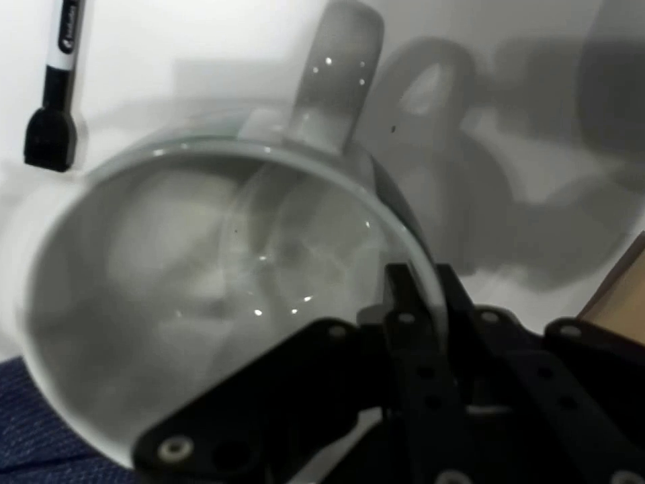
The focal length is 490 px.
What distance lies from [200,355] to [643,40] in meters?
0.260

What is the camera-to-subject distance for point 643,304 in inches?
12.54

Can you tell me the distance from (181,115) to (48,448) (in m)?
0.185

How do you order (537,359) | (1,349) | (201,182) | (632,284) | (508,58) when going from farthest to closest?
1. (632,284)
2. (1,349)
3. (508,58)
4. (201,182)
5. (537,359)

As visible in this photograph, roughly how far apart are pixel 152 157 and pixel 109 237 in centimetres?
4.9

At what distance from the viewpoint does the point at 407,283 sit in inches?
5.92

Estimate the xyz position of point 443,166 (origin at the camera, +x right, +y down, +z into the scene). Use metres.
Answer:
(0.064, -0.040, 0.261)

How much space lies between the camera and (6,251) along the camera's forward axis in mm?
247

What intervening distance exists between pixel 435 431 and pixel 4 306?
25.8cm

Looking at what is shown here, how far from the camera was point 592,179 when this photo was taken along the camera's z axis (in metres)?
0.276

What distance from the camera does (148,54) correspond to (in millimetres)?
219

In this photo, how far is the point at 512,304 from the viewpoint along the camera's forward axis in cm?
30.5

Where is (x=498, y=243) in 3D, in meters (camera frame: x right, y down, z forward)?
(0.103, 0.001, 0.286)

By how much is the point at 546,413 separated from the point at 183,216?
13.0 cm

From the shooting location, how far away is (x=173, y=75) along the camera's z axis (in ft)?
0.735

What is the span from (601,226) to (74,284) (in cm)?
28.0

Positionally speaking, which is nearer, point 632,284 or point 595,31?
point 595,31

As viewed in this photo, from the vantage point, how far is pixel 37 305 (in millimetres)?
130

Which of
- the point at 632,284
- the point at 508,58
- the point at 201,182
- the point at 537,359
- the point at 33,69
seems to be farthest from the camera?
the point at 632,284

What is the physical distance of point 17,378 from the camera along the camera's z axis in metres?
0.260

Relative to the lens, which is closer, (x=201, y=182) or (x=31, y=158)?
(x=201, y=182)

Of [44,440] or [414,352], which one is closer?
[414,352]

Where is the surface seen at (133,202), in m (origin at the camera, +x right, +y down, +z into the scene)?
(-0.060, -0.012, 0.156)
